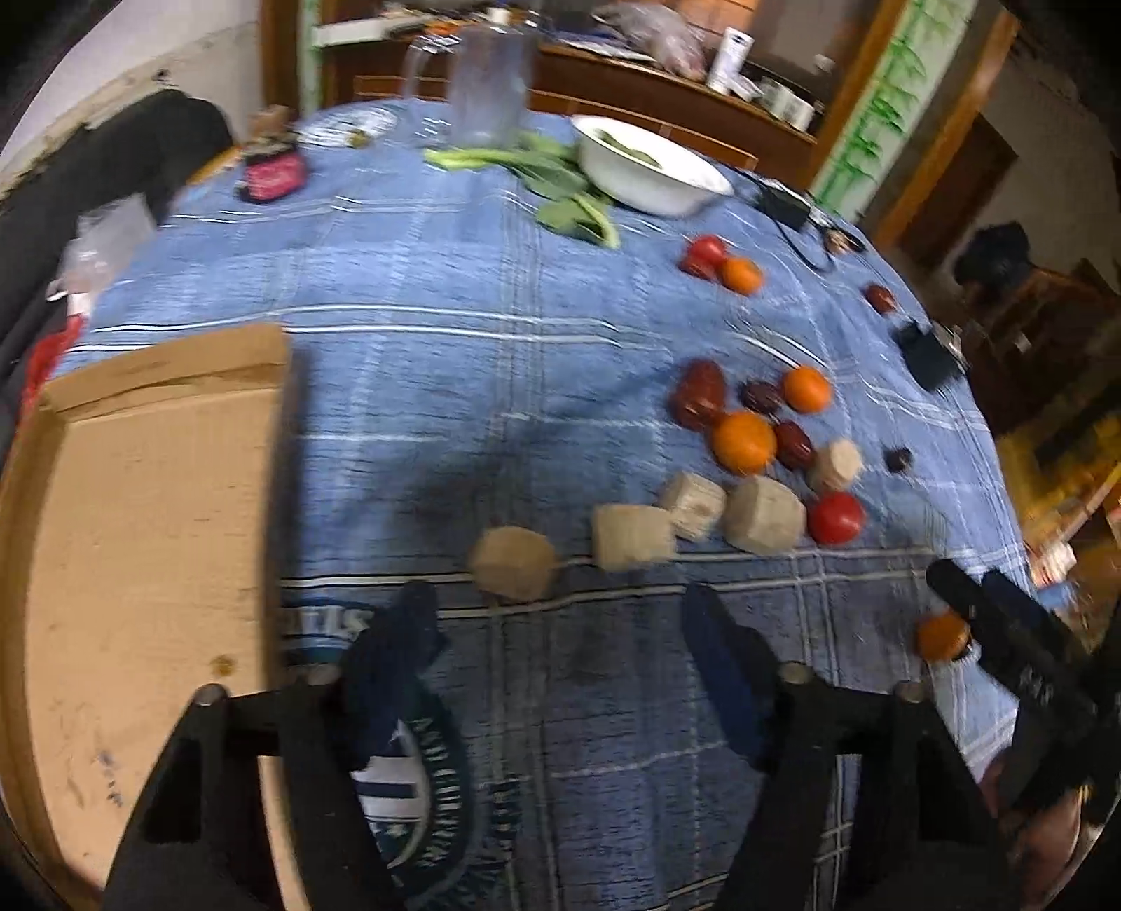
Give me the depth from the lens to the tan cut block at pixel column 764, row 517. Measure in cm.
17.2 centimetres
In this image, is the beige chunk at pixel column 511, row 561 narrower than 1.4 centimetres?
No
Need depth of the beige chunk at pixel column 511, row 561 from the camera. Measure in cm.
15.0 centimetres
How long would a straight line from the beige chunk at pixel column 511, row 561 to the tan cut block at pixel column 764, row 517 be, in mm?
109 millimetres
